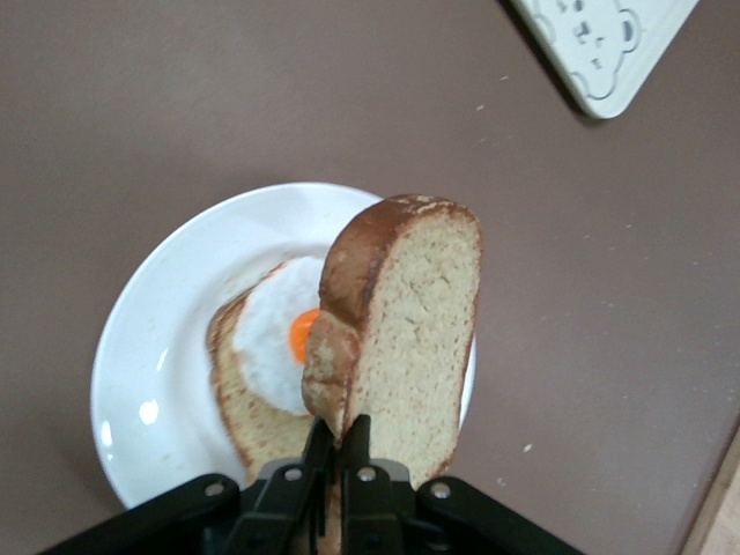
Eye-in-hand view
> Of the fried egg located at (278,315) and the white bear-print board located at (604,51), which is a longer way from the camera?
The white bear-print board, I'd say.
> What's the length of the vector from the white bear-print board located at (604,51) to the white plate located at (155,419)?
43.6 centimetres
